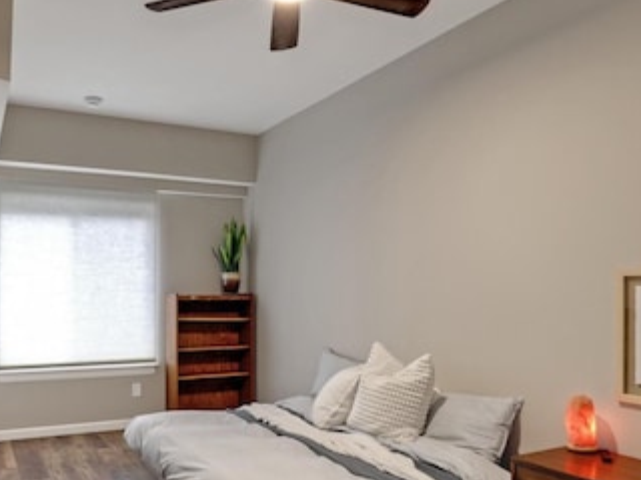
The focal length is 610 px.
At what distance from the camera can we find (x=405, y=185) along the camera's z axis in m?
3.94

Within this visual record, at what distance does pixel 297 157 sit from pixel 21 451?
326 centimetres

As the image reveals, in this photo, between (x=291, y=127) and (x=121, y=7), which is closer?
(x=121, y=7)

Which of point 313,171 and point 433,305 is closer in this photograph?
point 433,305

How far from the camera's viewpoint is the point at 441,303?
3.63 metres

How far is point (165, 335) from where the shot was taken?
18.2ft

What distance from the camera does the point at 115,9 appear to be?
3135 millimetres

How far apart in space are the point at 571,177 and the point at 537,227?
0.28 metres

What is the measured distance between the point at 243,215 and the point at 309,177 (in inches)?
50.6

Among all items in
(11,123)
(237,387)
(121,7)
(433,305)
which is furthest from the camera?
(237,387)

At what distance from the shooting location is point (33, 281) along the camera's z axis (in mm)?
5029

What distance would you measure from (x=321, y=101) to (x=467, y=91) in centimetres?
154

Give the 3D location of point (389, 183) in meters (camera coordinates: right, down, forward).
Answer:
(0.43, -0.36, 4.07)

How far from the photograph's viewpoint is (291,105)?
16.1 feet

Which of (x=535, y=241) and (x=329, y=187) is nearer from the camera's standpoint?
(x=535, y=241)

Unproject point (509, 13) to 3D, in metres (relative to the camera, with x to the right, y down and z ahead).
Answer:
(0.94, -1.14, 3.30)

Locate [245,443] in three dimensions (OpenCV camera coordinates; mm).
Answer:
(-409, 1097, 3185)

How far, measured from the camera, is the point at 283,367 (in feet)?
16.9

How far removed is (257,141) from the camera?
575 cm

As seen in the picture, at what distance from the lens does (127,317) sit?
542 centimetres

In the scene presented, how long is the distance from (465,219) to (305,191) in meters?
1.76

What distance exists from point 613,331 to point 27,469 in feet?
12.5

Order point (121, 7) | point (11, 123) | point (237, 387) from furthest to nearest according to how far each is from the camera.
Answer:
point (237, 387), point (11, 123), point (121, 7)
